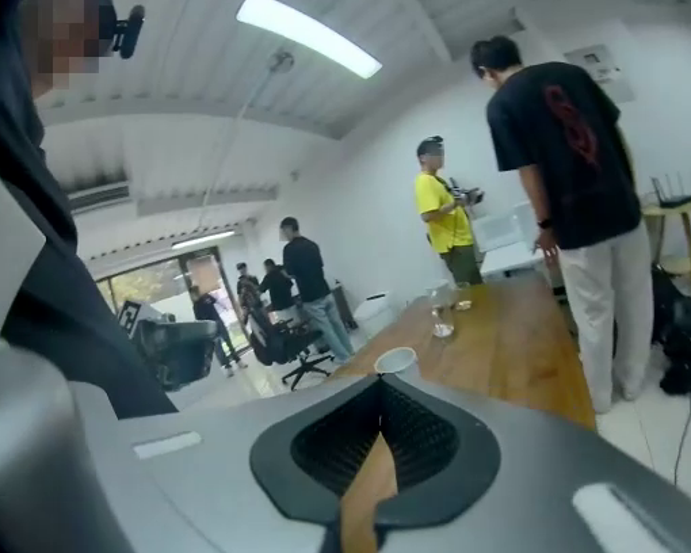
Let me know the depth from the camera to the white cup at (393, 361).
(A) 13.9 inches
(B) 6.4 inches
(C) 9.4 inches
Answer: A
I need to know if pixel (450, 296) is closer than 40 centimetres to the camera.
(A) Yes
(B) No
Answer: B
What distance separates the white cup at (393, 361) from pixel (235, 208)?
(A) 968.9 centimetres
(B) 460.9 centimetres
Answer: B
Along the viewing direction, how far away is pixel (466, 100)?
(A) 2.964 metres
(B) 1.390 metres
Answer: B
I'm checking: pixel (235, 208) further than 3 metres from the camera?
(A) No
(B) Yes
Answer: B
